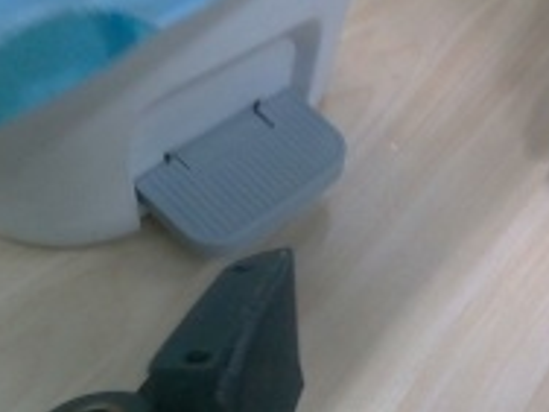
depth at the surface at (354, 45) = 30.2 cm.
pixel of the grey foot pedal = (240, 168)
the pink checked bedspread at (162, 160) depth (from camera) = Not in this picture.
